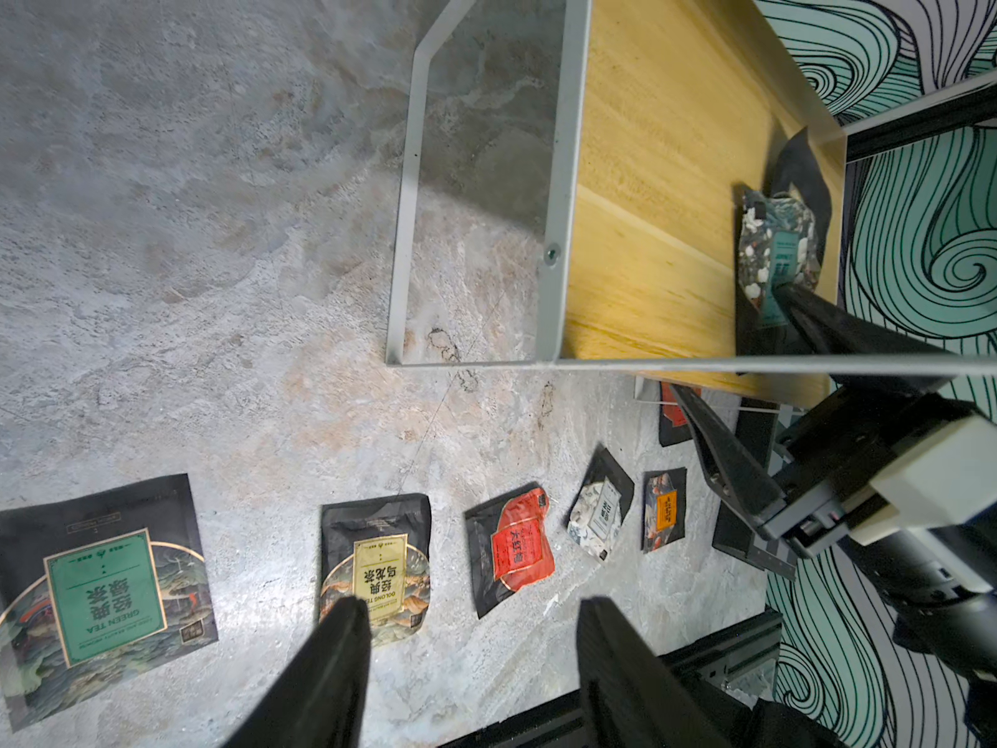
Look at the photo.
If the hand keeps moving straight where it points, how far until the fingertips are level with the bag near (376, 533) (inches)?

About 5.7 inches.

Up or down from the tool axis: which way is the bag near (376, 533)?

The gripper should go down.

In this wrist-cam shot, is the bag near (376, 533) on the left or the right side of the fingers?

Left for the bag near (376, 533).

